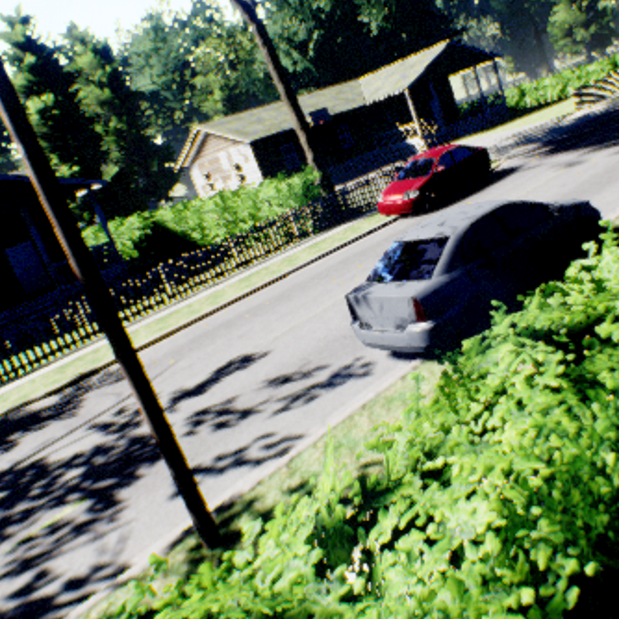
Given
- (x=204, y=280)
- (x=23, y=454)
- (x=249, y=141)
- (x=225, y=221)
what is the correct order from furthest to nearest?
1. (x=249, y=141)
2. (x=225, y=221)
3. (x=204, y=280)
4. (x=23, y=454)

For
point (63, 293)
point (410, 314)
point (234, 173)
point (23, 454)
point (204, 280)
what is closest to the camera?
point (410, 314)

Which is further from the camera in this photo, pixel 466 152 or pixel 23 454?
pixel 466 152

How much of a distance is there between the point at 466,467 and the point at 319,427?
5401 millimetres

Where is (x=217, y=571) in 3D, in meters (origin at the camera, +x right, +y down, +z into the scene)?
(-0.34, 1.00, 2.48)

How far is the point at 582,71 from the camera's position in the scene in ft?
139

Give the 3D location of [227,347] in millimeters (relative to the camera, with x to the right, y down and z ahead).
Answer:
(-1631, 726, 12716)

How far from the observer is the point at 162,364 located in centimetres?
1337

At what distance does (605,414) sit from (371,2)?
57.9 metres

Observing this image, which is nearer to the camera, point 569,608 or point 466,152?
point 569,608

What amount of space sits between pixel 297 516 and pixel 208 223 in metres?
26.1

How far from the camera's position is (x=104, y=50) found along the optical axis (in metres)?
69.7

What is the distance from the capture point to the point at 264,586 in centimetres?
236

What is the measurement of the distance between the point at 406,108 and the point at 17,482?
136ft

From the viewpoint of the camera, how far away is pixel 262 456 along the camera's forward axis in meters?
7.72

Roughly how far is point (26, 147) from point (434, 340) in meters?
5.06

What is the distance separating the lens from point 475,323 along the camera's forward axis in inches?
316

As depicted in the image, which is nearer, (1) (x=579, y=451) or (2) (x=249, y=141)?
(1) (x=579, y=451)

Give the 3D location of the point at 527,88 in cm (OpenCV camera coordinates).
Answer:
(1854, -1889, 4700)

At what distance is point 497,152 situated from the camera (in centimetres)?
2623

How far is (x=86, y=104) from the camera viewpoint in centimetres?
7124

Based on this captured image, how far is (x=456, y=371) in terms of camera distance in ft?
10.4

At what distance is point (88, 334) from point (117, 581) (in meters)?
12.7
